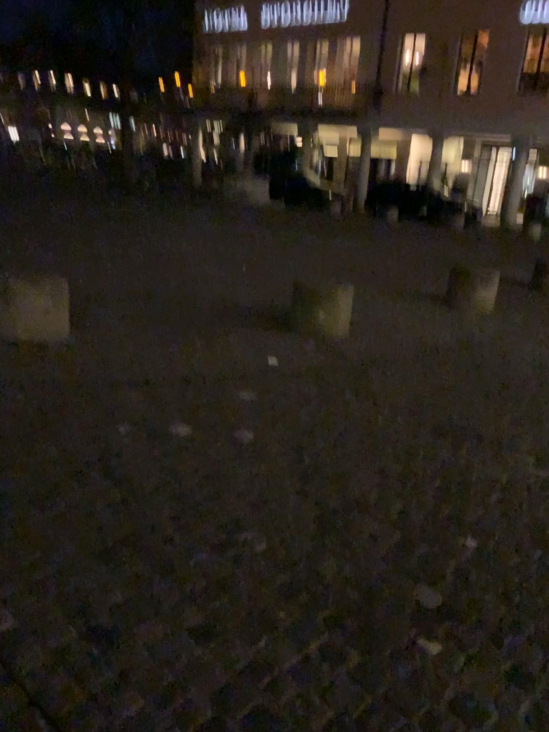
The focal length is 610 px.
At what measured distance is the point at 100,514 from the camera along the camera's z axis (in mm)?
2113

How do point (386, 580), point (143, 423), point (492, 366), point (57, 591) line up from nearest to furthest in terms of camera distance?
point (57, 591) → point (386, 580) → point (143, 423) → point (492, 366)

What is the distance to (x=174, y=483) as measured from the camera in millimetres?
2348

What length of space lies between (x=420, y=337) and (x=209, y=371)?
1.85m

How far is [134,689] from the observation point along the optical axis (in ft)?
4.73

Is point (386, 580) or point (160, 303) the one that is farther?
point (160, 303)

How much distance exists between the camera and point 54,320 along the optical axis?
3992 millimetres

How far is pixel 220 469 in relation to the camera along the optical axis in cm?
248

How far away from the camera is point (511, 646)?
1.64 meters

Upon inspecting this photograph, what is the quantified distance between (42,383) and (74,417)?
1.56 ft

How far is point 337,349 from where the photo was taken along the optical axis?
13.7 ft

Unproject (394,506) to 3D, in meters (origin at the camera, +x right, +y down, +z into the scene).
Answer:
(0.46, 0.56, 2.30)

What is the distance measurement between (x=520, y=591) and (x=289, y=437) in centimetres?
122

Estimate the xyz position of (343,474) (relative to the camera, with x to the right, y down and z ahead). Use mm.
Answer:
(288, 482, 2506)

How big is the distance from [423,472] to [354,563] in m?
0.75

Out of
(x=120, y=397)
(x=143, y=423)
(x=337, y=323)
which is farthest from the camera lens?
(x=337, y=323)

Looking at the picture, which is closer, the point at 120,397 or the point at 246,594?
the point at 246,594

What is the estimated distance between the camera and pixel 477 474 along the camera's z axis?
102 inches

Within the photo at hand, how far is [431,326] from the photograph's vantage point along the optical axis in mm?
4957

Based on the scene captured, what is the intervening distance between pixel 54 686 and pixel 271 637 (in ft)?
1.81

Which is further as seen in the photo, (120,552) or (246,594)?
(120,552)

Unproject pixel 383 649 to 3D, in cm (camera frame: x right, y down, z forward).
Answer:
(29, 78, 162)

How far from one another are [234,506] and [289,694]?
0.83 m
